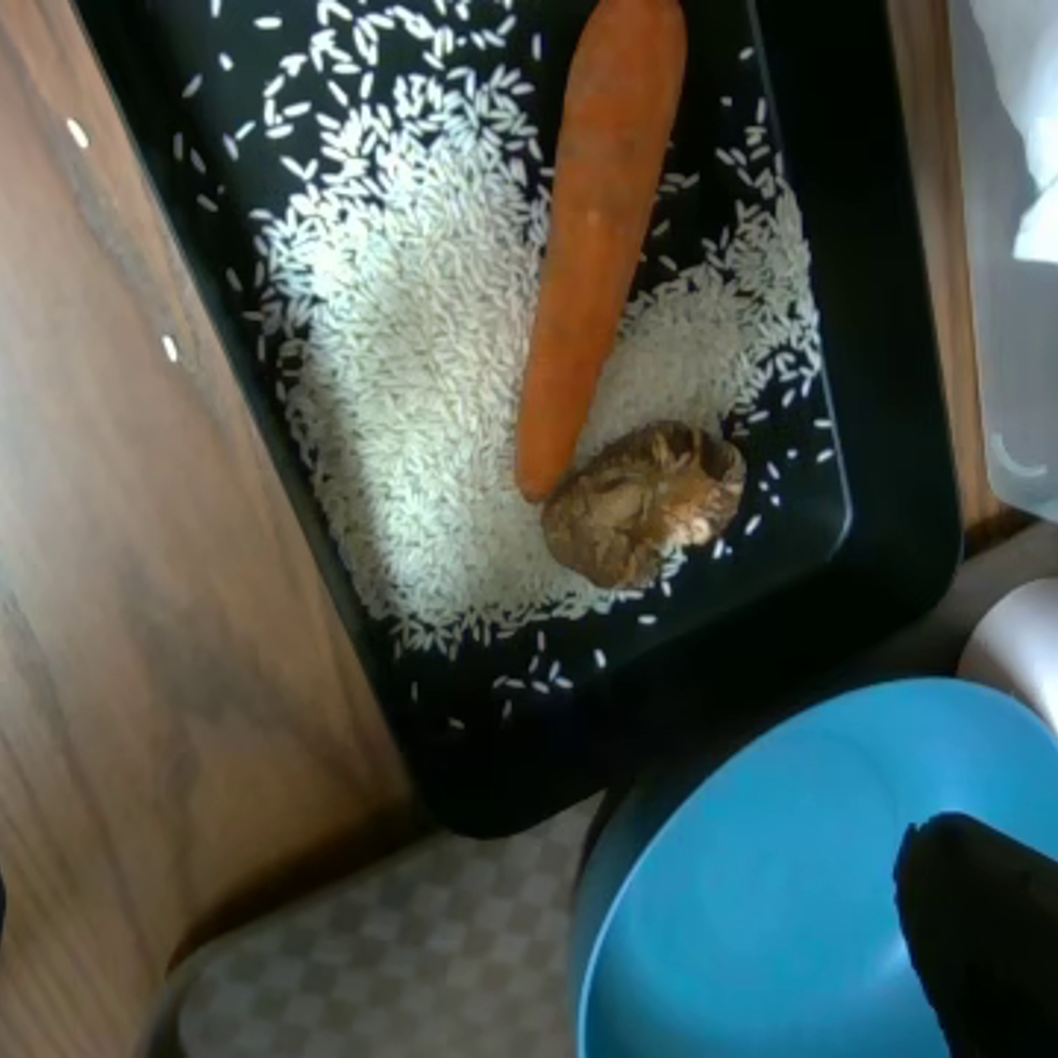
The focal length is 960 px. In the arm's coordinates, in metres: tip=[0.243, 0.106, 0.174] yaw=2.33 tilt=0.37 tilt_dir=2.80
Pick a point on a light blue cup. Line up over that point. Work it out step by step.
Light blue cup: at (736, 938)
Spot straight below the gripper: (231, 469)
Error right in the image ≈ 0.182 m
Error up in the image ≈ -0.199 m
Image right, in the arm's axes = (cos(yaw), sin(yaw)) = (cos(2.33), sin(2.33)) = (-0.688, 0.725)
Image up, in the arm's axes = (-sin(yaw), cos(yaw)) = (-0.725, -0.688)
Move = error right × image right + error up × image up = 0.182 × (-0.688, 0.725) + (-0.199) × (-0.725, -0.688) = (0.019, 0.269) m
Goal = tip + move = (0.243, 0.106) + (0.019, 0.269) = (0.262, 0.375) m
Length of the move = √(0.019² + 0.269²) = 0.270 m
Lined up before the move (within 0.02 m)? 0.270 ≥ 0.02, so no
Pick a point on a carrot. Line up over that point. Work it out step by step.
Carrot: at (633, 48)
Spot straight below the gripper: (231, 469)
Error right in the image ≈ 0.099 m
Error up in the image ≈ 0.107 m
Image right, in the arm's axes = (cos(yaw), sin(yaw)) = (cos(2.33), sin(2.33)) = (-0.688, 0.725)
Image up, in the arm's axes = (-sin(yaw), cos(yaw)) = (-0.725, -0.688)
Move = error right × image right + error up × image up = 0.099 × (-0.688, 0.725) + 0.107 × (-0.725, -0.688) = (-0.146, -0.002) m
Goal = tip + move = (0.243, 0.106) + (-0.146, -0.002) = (0.097, 0.104) m
Length of the move = √((-0.146)² + (-0.002)²) = 0.146 m
Lined up before the move (within 0.02 m)? 0.146 ≥ 0.02, so no
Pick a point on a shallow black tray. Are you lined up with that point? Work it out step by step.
Shallow black tray: at (847, 562)
Spot straight below the gripper: (231, 469)
Error right in the image ≈ 0.206 m
Error up in the image ≈ -0.043 m
Image right, in the arm's axes = (cos(yaw), sin(yaw)) = (cos(2.33), sin(2.33)) = (-0.688, 0.725)
Image up, in the arm's axes = (-sin(yaw), cos(yaw)) = (-0.725, -0.688)
Move = error right × image right + error up × image up = 0.206 × (-0.688, 0.725) + (-0.043) × (-0.725, -0.688) = (-0.111, 0.179) m
Goal = tip + move = (0.243, 0.106) + (-0.111, 0.179) = (0.132, 0.285) m
Length of the move = √((-0.111)² + 0.179²) = 0.211 m
Lined up (within 0.02 m)? 0.211 ≥ 0.02, so no
